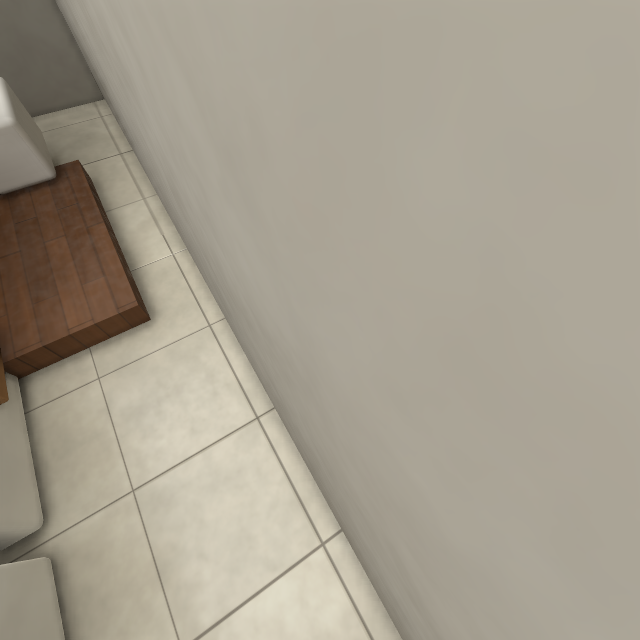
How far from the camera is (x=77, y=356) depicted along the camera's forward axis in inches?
51.34

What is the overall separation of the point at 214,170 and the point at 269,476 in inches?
42.03

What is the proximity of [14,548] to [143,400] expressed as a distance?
0.524 meters

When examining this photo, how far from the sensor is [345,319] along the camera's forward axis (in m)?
0.157

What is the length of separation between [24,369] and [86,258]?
19.26 inches

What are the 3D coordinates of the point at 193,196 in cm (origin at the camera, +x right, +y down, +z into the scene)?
(-17.2, -16.8, 44.9)

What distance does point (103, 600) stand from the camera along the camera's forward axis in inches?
36.91

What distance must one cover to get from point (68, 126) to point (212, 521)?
245.4 centimetres

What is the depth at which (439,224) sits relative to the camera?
76 mm

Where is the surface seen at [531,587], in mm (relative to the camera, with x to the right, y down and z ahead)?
(76, 96, 118)

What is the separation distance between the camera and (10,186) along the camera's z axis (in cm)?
155.2

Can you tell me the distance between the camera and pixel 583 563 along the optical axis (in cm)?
8.7

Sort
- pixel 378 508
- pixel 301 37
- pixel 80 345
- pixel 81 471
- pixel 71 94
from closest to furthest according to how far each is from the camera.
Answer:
1. pixel 301 37
2. pixel 378 508
3. pixel 81 471
4. pixel 80 345
5. pixel 71 94

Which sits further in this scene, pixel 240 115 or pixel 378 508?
pixel 378 508

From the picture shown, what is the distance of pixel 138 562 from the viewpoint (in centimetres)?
98.3

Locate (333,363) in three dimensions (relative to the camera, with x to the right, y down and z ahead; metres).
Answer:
(0.009, 0.028, 0.213)

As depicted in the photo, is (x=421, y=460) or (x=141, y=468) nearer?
(x=421, y=460)

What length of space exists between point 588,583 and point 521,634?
9.1 cm

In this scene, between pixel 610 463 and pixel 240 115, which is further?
pixel 240 115

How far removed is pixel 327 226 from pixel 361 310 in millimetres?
36

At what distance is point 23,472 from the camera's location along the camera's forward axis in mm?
1036

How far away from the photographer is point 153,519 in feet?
3.405

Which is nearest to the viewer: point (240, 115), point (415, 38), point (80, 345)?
point (415, 38)
